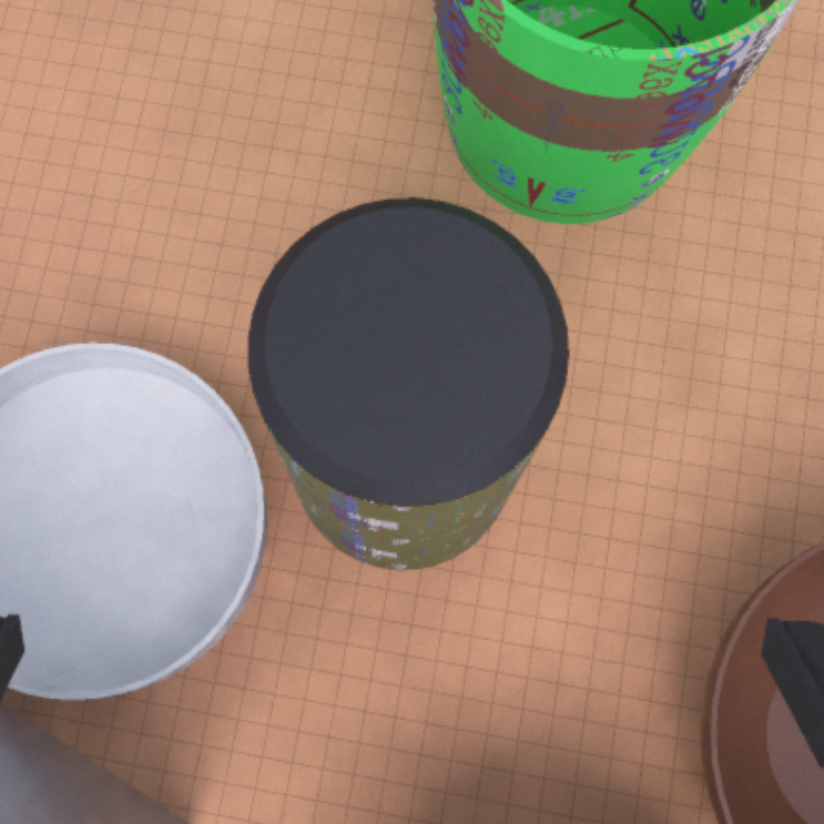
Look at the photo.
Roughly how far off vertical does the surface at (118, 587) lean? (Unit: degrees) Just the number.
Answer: 90
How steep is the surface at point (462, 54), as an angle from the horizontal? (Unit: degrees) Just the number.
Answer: 88
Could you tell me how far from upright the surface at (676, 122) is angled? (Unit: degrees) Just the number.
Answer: 2
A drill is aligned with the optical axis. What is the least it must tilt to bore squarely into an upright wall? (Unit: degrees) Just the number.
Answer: 75
